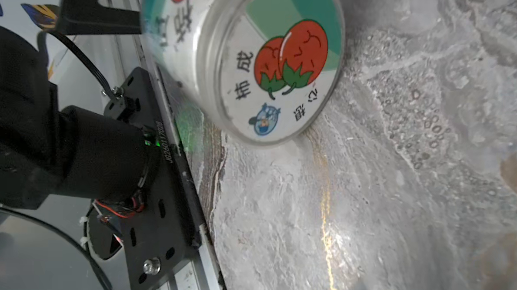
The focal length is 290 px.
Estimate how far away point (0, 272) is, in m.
0.381
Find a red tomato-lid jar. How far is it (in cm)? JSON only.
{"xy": [241, 15], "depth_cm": 11.4}
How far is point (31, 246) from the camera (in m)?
0.348
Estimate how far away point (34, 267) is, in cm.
33.3
